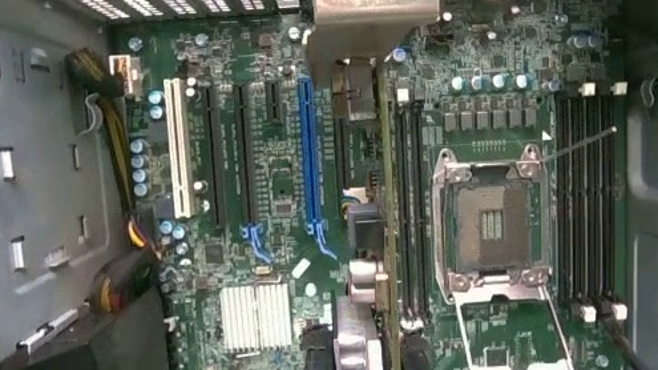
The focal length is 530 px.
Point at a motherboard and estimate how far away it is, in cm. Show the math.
Location: (267, 192)
Opposite edges: (134, 181), (624, 184)
Span in pixels = sqrt((624 - 134)^2 + (184 - 181)^2) = 490 px
Physical span ≈ 31.6 cm
Depth = focal length * physical span / span in pixels = 530 * 31.6 / 490 = 34.2 cm
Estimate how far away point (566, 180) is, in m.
0.337
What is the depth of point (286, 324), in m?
0.339
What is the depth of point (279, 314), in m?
0.339
